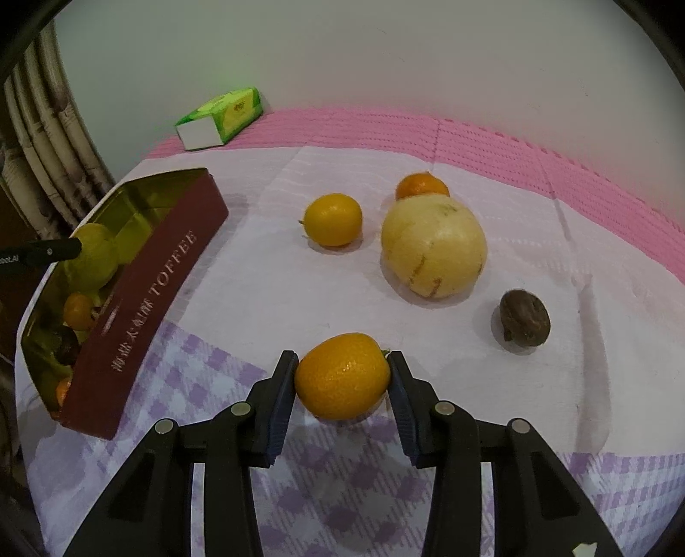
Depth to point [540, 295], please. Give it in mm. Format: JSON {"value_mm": 145}
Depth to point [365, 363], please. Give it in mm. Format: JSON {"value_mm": 94}
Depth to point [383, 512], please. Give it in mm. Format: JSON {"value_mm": 86}
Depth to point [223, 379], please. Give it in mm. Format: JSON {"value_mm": 131}
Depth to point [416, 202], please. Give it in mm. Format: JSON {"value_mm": 140}
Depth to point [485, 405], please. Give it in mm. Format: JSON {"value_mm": 112}
